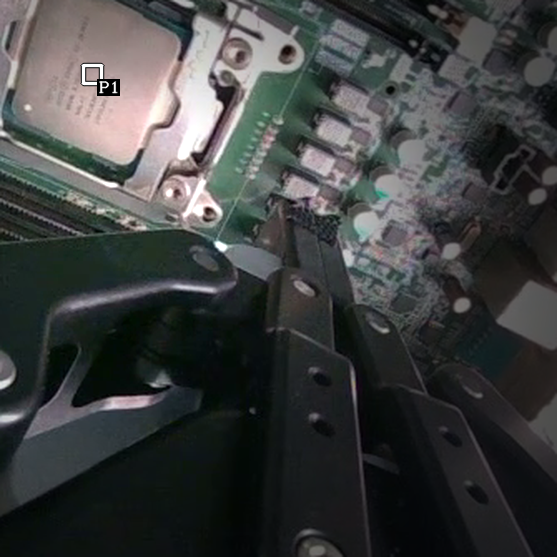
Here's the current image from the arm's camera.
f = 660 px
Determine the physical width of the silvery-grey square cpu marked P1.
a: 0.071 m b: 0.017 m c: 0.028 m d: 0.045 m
d
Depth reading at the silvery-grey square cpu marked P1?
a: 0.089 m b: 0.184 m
b
